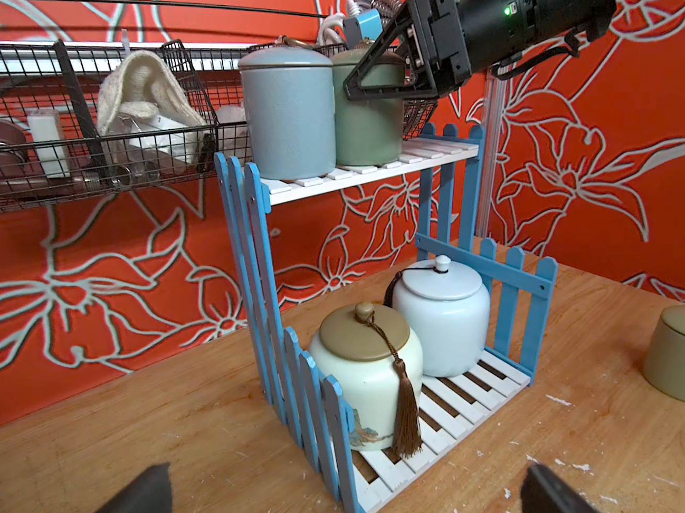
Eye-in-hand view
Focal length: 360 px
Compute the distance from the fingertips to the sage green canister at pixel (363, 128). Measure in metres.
Approximately 0.294 m
